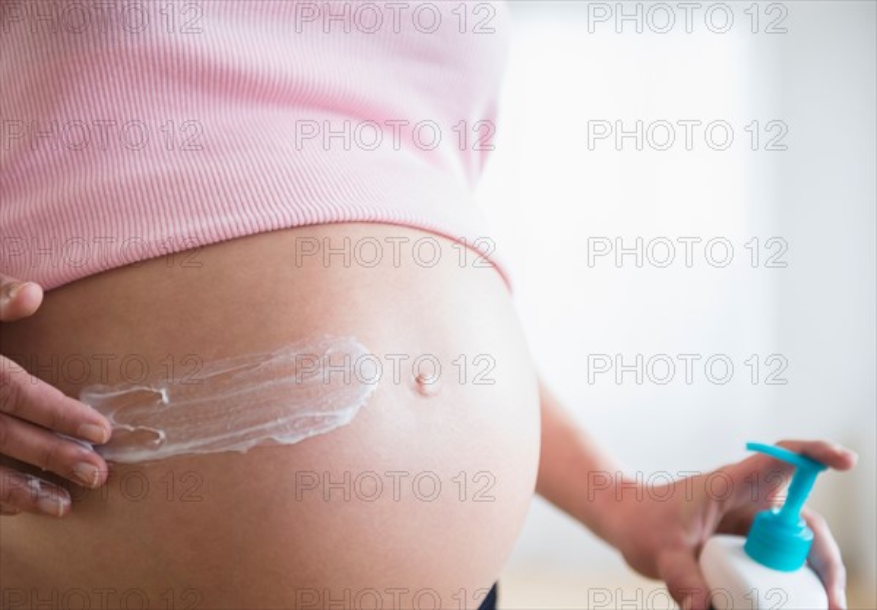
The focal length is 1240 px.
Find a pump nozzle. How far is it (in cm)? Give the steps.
Position in the image: (784, 521)
Edges: (776, 569), (794, 452)
Size in pixels = sqrt((794 - 776)^2 + (569 - 452)^2) = 118 px
Actual size: about 6.0 cm
Depth = focal length * actual size / size in pixels = 1240 * 6.0 / 118 = 63.1 cm
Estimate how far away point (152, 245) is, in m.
0.575
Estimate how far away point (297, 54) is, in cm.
64.2
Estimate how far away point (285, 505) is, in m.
0.557
